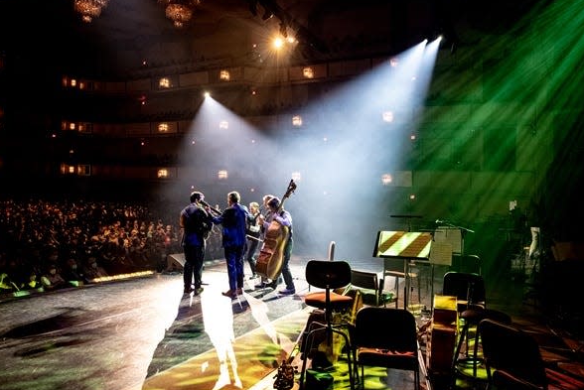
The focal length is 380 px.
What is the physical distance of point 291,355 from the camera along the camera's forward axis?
410 cm

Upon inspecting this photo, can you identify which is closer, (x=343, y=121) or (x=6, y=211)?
(x=6, y=211)

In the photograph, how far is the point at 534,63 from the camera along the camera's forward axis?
1258 cm

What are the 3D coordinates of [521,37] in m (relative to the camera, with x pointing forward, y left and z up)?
(13.67, -8.25, 5.66)

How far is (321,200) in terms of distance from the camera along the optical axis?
18.1 metres

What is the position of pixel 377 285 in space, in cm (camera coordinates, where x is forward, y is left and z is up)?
(467, -106, -112)

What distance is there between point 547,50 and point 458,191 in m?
6.20

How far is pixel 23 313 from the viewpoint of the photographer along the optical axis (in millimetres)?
5903

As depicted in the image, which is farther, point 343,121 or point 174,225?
point 343,121

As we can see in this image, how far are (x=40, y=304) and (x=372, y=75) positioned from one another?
16.6m

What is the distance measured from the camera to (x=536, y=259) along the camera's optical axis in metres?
8.33

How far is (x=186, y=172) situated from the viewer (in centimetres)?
2231

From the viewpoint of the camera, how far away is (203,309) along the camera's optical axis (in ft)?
20.3

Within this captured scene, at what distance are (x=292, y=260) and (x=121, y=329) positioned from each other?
780 cm

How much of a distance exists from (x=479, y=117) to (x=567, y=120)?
5068 millimetres

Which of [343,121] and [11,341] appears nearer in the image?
[11,341]

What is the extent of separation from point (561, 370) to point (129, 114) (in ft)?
82.3

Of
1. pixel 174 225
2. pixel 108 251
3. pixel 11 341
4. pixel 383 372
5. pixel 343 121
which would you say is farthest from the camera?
pixel 343 121

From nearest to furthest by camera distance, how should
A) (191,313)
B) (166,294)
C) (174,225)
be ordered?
(191,313) < (166,294) < (174,225)

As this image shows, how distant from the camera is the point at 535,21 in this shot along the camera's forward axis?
12.7 metres

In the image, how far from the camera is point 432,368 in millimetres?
3543

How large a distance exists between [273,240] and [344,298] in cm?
299

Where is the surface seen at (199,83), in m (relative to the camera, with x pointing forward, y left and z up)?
(22.46, 5.48, 6.56)
